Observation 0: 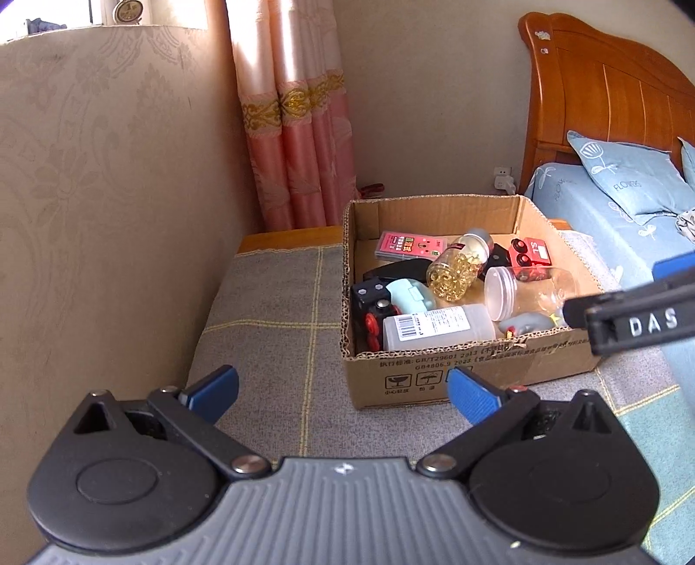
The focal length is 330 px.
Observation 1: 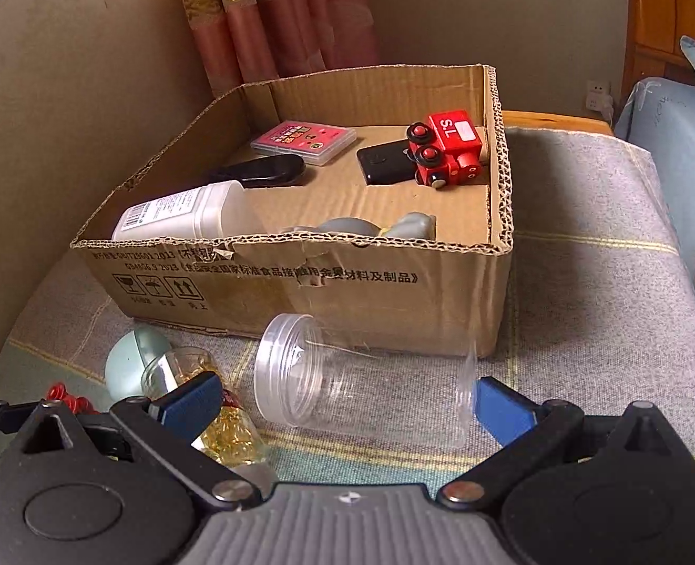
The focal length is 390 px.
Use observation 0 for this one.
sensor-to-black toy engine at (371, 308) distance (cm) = 26.7
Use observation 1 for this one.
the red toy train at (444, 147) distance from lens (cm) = 24.6
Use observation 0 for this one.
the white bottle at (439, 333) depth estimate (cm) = 22.8
